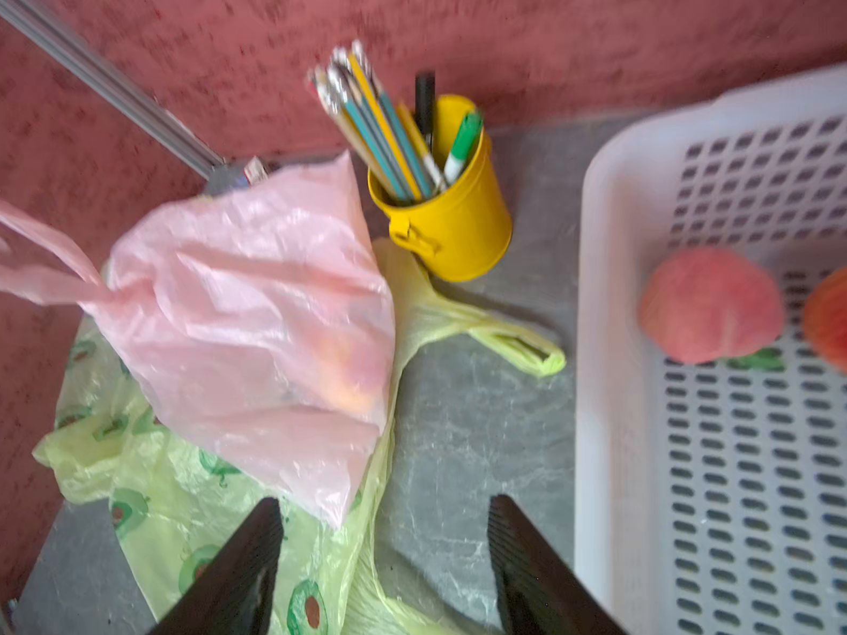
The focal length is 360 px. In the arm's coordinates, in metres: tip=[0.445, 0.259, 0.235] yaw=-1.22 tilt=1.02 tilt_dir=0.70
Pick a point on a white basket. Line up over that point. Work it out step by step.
White basket: at (736, 528)
Going straight down, the gripper lands at: (524, 515)
Error right in the picture ≈ 0.114 m
Error up in the picture ≈ -0.005 m
Picture right, in the arm's axes = (cos(yaw), sin(yaw)) = (cos(-1.22), sin(-1.22)) = (0.344, -0.939)
Picture up, in the arm's axes = (-sin(yaw), cos(yaw)) = (0.939, 0.344)
Move = error right × picture right + error up × picture up = 0.114 × (0.344, -0.939) + (-0.005) × (0.939, 0.344) = (0.035, -0.109) m
Goal = tip + move = (0.445, 0.259) + (0.035, -0.109) = (0.480, 0.150) m
Distance to move = √(0.035² + (-0.109)²) = 0.114 m
Already lined up (within 0.02 m)? 0.114 ≥ 0.02, so no
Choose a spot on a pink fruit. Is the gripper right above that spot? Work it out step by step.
Pink fruit: at (711, 311)
Going straight down, the gripper lands at: (524, 515)
Error right in the picture ≈ 0.124 m
Error up in the picture ≈ 0.094 m
Picture right, in the arm's axes = (cos(yaw), sin(yaw)) = (cos(-1.22), sin(-1.22)) = (0.344, -0.939)
Picture up, in the arm's axes = (-sin(yaw), cos(yaw)) = (0.939, 0.344)
Move = error right × picture right + error up × picture up = 0.124 × (0.344, -0.939) + 0.094 × (0.939, 0.344) = (0.131, -0.084) m
Goal = tip + move = (0.445, 0.259) + (0.131, -0.084) = (0.576, 0.175) m
Distance to move = √(0.131² + (-0.084)²) = 0.156 m
Lined up (within 0.02 m)? 0.156 ≥ 0.02, so no
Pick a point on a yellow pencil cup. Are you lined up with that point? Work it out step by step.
Yellow pencil cup: at (457, 229)
Going straight down, the gripper lands at: (524, 515)
Error right in the picture ≈ -0.005 m
Error up in the picture ≈ 0.185 m
Picture right, in the arm's axes = (cos(yaw), sin(yaw)) = (cos(-1.22), sin(-1.22)) = (0.344, -0.939)
Picture up, in the arm's axes = (-sin(yaw), cos(yaw)) = (0.939, 0.344)
Move = error right × picture right + error up × picture up = -0.005 × (0.344, -0.939) + 0.185 × (0.939, 0.344) = (0.172, 0.068) m
Goal = tip + move = (0.445, 0.259) + (0.172, 0.068) = (0.617, 0.327) m
Distance to move = √(0.172² + 0.068²) = 0.185 m
Lined up (within 0.02 m)? 0.185 ≥ 0.02, so no
